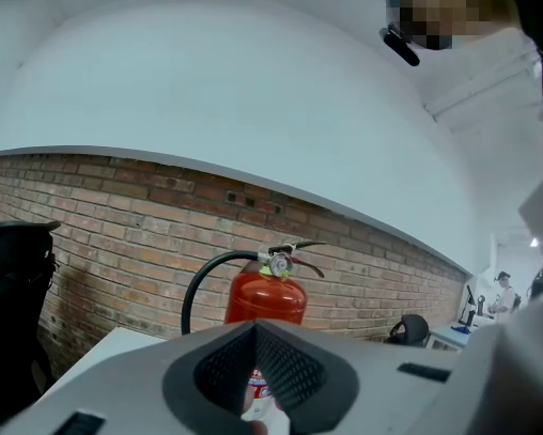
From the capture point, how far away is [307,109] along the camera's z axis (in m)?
0.611

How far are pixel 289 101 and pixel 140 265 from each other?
87.2 cm

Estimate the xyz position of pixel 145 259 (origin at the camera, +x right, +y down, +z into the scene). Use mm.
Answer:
(-479, 149, 495)

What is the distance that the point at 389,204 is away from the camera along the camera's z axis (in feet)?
2.285

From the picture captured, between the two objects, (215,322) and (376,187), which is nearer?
(215,322)

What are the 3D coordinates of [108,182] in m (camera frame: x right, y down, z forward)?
(-0.673, -0.176, 0.485)

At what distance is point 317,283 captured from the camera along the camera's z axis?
68.9 centimetres

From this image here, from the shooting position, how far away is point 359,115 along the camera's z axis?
71.2 cm

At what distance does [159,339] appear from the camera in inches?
17.32

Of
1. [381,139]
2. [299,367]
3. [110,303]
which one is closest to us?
[299,367]

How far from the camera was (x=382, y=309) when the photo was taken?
803 mm

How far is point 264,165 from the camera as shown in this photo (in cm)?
52.9

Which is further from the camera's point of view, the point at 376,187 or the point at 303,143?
the point at 376,187

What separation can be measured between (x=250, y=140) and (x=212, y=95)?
9.24 inches

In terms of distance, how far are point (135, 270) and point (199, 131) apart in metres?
0.567

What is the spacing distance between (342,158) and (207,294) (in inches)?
29.96

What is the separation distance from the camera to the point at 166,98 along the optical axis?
45.2 cm

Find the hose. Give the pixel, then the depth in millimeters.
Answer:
[192, 290], 197 millimeters

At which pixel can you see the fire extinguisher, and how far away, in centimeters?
[264,297], 20.0 centimeters
